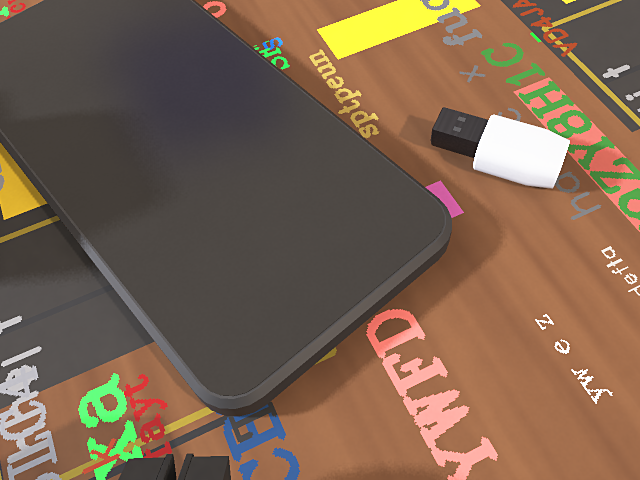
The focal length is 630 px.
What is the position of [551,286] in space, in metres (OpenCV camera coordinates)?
(0.051, 0.010, 0.139)

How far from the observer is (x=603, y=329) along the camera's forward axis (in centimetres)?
13.3

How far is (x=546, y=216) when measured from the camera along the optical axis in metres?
0.149

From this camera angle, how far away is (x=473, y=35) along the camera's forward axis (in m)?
0.183

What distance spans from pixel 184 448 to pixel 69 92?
10.0 centimetres

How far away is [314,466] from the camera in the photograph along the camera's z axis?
0.122 m

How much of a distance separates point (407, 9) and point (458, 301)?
99 mm

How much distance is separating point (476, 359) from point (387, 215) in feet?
0.120

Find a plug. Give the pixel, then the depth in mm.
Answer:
(503, 146), 148 mm

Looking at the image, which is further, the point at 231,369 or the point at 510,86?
the point at 510,86

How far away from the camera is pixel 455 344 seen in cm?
13.3

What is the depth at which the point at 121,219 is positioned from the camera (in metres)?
0.146

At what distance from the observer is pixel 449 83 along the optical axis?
0.173 meters

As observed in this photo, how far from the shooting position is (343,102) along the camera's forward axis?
0.564 feet

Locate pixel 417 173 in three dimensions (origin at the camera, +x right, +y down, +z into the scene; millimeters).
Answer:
(24, -17, 158)

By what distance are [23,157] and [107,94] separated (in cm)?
2.7

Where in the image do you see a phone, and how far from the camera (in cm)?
(202, 185), 14.9 cm
